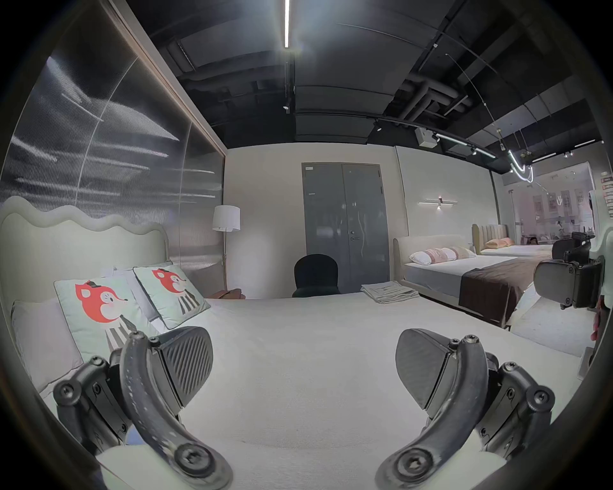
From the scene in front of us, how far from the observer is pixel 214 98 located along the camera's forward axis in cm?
229.8

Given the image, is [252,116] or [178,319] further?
[252,116]

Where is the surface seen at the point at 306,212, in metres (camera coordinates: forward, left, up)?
(2.878, 0.007, 0.509)

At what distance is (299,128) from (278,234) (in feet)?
5.77

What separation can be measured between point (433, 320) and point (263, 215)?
263.5 cm

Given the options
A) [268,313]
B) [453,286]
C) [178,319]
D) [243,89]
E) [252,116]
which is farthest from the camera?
[252,116]

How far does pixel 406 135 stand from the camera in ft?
9.99

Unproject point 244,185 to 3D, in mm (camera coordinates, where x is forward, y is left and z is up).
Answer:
(2814, 1040, 994)

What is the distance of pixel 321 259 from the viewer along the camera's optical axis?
2039mm

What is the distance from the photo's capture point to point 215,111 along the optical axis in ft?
8.73

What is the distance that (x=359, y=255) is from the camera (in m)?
2.93

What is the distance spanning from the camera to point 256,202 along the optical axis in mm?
2816

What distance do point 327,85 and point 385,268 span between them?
2.89 meters

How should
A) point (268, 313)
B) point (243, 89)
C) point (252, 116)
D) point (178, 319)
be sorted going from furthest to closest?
point (252, 116)
point (243, 89)
point (268, 313)
point (178, 319)

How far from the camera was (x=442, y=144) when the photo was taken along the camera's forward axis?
3.07 metres

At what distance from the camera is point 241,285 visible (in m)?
2.72

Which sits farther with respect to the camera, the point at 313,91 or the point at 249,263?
the point at 249,263

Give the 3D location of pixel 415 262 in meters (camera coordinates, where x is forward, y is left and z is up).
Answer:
(2.586, -1.741, -0.286)

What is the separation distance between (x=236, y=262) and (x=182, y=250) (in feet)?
3.71

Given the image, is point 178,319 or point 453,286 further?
point 453,286

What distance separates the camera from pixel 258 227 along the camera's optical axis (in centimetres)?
279.8

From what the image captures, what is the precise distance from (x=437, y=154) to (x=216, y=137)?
14.503 ft

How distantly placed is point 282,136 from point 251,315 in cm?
303.1
